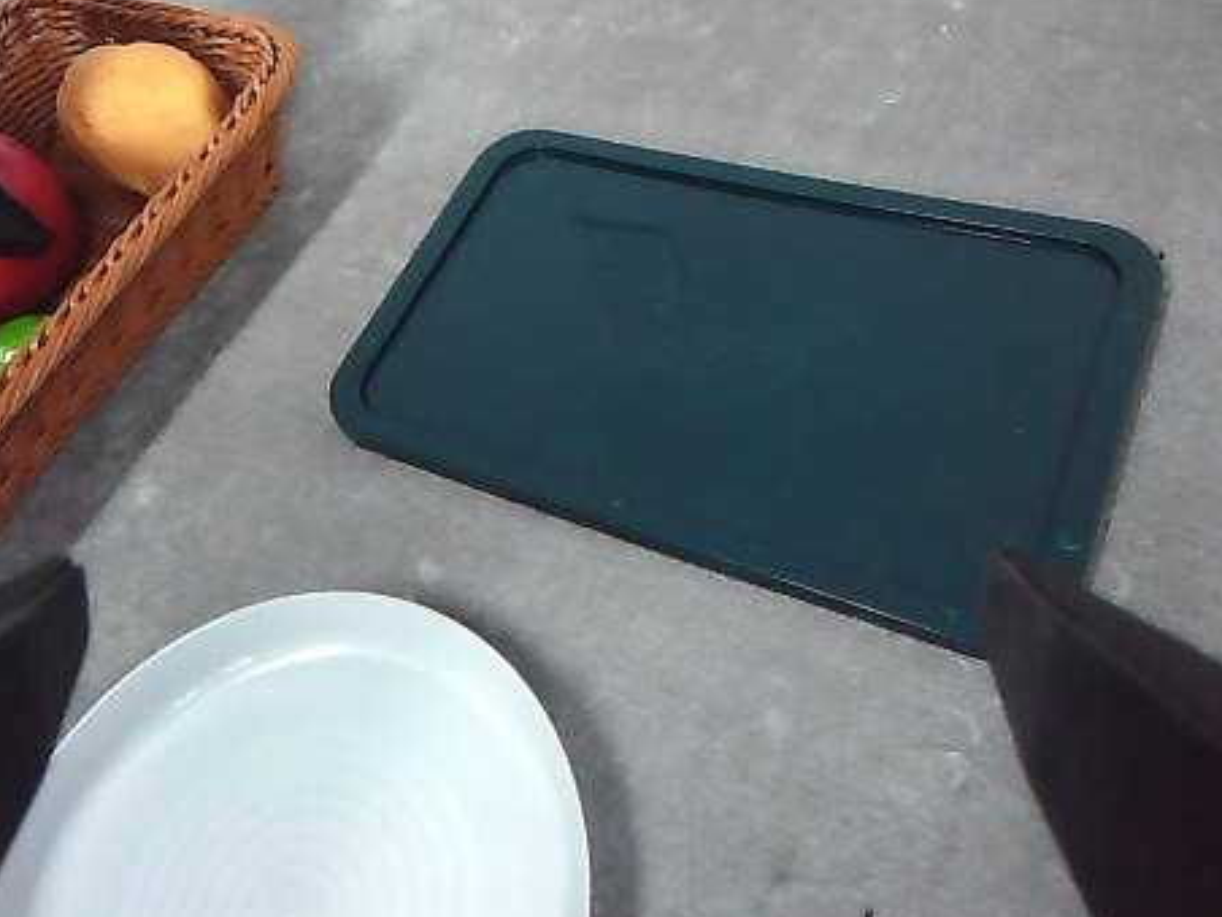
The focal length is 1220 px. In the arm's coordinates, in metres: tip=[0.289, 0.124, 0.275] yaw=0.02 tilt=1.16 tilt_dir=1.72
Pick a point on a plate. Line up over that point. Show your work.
Plate: pixel (298, 793)
Going straight down, the gripper lands: below the image
Offset right in the image ~ -0.143 m
Offset up in the image ~ 0.086 m
Image right, in the arm's axes = (cos(yaw), sin(yaw)) = (cos(0.02), sin(0.02)) = (1.000, 0.020)
Image up, in the arm's axes = (-sin(yaw), cos(yaw)) = (-0.020, 1.000)
Move = offset right * image right + offset up * image up = -0.143 * (1.000, 0.020) + 0.086 * (-0.020, 1.000) = (-0.145, 0.083) m
New position = tip + move = (0.289, 0.124) + (-0.145, 0.083) = (0.144, 0.207) m
Distance to move = sqrt((-0.145)**2 + 0.083**2) = 0.167 m
Lined up to begin with (within 0.02 m)? 0.167 >= 0.02, so no
